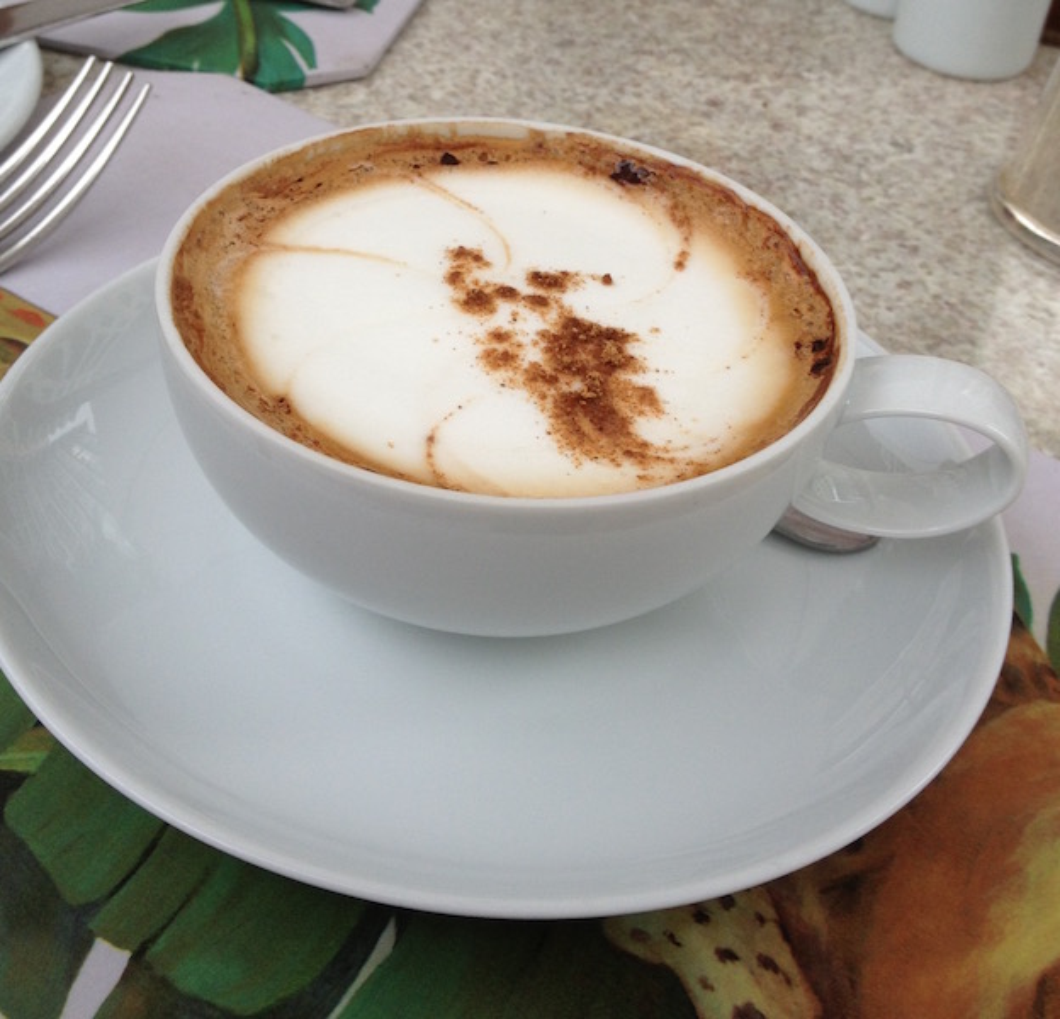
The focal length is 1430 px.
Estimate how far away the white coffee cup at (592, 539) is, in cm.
21.2
